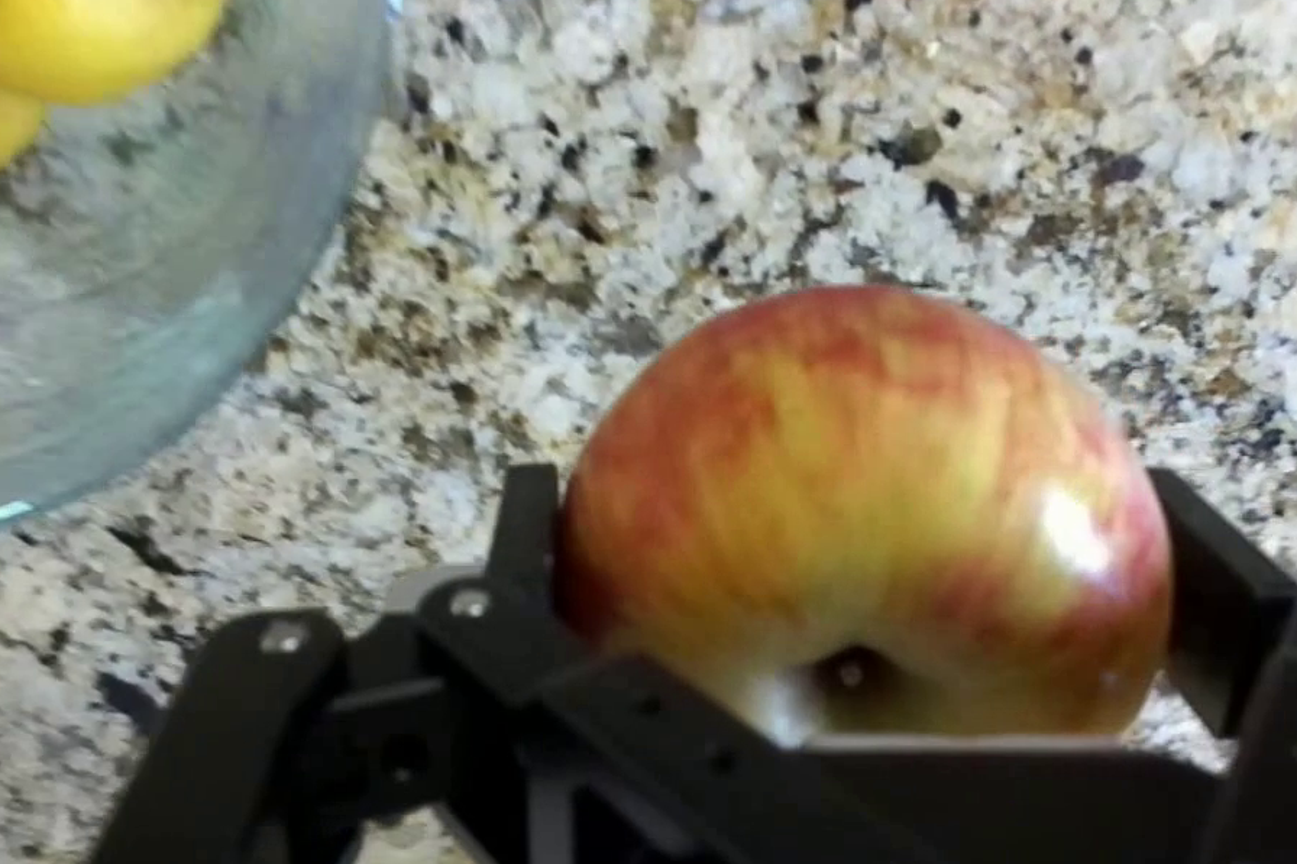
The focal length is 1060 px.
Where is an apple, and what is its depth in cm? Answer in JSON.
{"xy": [863, 534], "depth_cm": 11.6}
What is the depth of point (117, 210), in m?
0.299
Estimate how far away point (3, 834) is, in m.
0.402
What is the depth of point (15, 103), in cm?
24.4
